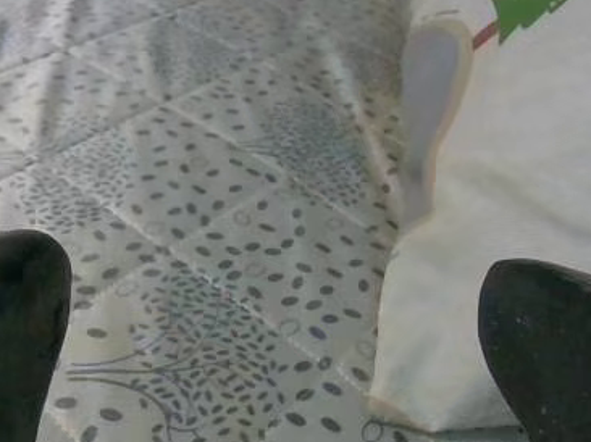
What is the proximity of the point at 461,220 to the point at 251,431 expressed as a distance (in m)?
0.124

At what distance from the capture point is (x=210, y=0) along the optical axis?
21.69 inches

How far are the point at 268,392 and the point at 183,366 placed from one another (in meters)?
0.038

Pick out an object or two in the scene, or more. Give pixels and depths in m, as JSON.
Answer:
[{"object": "mattress", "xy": [117, 170], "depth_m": 0.364}]

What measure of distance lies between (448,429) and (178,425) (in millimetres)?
110

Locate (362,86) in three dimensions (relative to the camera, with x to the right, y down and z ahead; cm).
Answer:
(4.8, -9.7, 48.4)

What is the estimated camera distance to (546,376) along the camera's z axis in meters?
0.086

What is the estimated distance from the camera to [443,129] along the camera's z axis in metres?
0.336

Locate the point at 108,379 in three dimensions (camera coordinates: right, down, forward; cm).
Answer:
(-7.7, 6.6, 26.3)

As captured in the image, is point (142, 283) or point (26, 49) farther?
point (26, 49)

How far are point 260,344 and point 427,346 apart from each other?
2.82 inches

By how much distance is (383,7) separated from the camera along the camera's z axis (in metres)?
0.594

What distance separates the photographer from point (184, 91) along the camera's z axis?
0.438 m

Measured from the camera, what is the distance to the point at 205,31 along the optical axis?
19.95 inches

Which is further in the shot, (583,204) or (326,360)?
(326,360)

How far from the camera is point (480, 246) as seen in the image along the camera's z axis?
27.1cm

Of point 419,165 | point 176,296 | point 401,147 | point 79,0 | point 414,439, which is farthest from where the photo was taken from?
point 79,0

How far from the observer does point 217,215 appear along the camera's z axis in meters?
0.349
